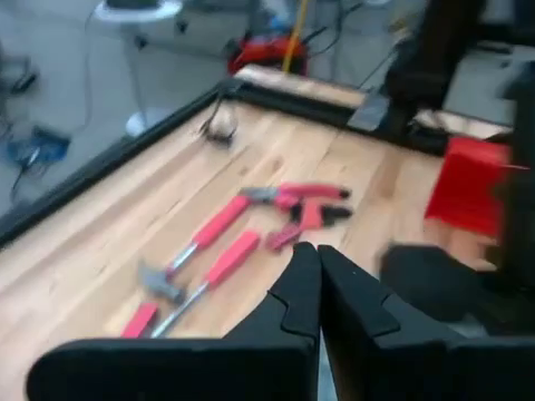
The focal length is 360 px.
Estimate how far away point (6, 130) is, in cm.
206.0
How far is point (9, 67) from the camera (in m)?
2.488
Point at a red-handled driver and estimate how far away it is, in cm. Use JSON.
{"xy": [234, 255], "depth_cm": 42.6}
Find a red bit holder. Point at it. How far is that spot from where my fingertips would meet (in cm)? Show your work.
Where the fingertips would meet: pixel (316, 267), depth ≈ 11.0 cm
Red bit holder: pixel (465, 204), depth ≈ 49.9 cm
Ahead = object depth − fingertip depth = 49.9 − 11.0 = 38.9 cm
Right of the fingertips ≈ 24.3 cm
Down from the fingertips ≈ -1.8 cm
Distance = √(ahead² + right² + down²) = √(38.9² + 24.3² + (-1.8)²) = 45.9 cm
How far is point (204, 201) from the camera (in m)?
0.520
